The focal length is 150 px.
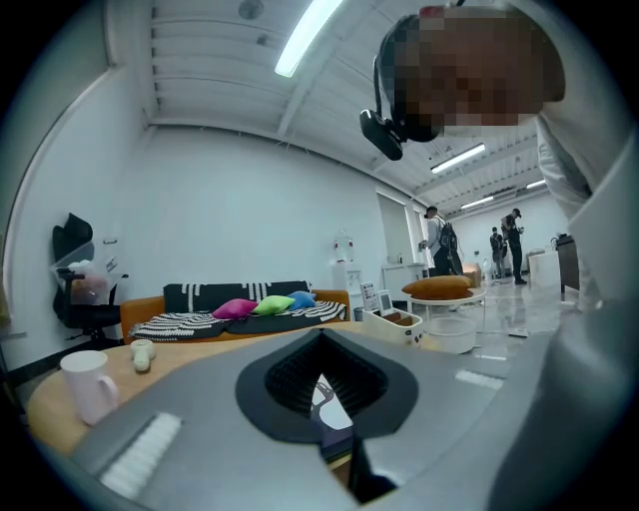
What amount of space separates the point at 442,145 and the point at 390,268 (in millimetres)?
2623

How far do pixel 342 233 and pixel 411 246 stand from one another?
2.635 meters

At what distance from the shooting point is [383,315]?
0.398m

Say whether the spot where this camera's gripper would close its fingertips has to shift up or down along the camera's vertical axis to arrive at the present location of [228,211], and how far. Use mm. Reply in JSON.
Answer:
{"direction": "up", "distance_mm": 563}

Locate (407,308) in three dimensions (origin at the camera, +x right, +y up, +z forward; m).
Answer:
(1.431, -0.866, 2.204)

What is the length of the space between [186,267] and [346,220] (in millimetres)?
2219

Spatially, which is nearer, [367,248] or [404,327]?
[404,327]

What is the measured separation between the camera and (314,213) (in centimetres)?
207.5

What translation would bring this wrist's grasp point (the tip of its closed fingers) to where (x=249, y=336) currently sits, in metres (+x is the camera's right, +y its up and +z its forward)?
(-0.447, -0.442, 0.700)

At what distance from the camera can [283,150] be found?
200.3 centimetres

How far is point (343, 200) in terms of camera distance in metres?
2.420

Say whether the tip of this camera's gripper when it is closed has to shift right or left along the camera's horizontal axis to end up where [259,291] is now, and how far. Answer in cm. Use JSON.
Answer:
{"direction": "left", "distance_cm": 63.9}

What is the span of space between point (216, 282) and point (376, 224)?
272.3 cm

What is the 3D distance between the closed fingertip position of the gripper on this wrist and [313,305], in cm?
131.8

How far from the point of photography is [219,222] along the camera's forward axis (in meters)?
1.435

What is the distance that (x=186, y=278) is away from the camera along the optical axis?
117.6 centimetres

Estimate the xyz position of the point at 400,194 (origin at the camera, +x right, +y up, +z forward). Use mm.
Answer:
(2183, 1701, 3657)

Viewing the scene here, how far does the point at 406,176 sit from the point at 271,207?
3280 millimetres

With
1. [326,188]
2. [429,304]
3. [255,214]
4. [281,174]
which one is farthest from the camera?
[326,188]

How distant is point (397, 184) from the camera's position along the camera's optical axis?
10.576ft

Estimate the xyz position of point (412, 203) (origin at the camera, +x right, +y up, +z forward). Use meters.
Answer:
(2.811, 1.631, 4.047)

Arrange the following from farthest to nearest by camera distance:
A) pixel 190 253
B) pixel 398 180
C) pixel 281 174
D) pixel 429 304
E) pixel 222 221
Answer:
pixel 398 180, pixel 281 174, pixel 222 221, pixel 190 253, pixel 429 304

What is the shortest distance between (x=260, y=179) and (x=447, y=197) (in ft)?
18.246

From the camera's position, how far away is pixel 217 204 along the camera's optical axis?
4.741 ft

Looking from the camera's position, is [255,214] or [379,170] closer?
[255,214]

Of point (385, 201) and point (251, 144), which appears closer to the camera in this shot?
point (251, 144)

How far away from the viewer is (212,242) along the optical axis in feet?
4.499
